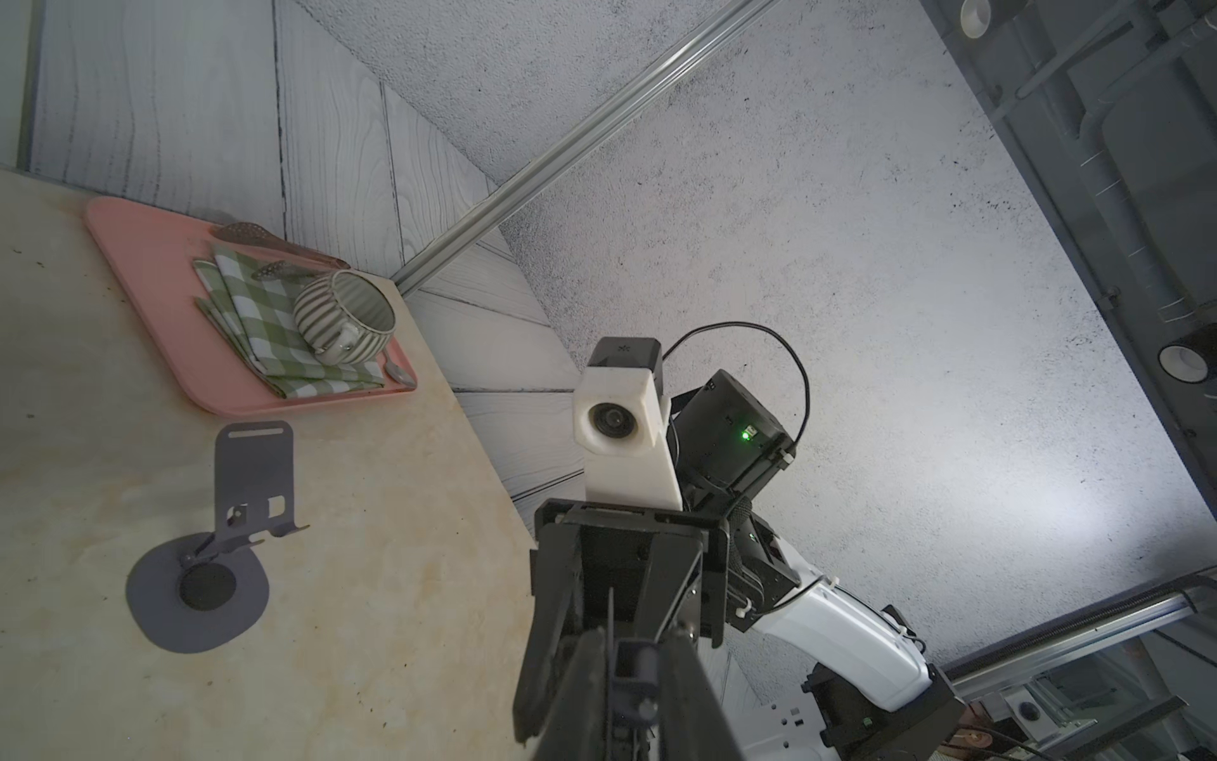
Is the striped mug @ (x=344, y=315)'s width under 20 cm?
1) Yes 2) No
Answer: 1)
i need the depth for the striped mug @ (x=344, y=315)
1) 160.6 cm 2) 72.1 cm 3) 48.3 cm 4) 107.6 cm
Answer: 3)
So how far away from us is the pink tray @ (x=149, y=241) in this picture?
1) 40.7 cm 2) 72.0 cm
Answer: 1)
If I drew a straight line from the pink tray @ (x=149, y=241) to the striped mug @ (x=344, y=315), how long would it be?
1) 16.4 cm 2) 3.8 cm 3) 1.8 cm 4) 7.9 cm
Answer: 1)
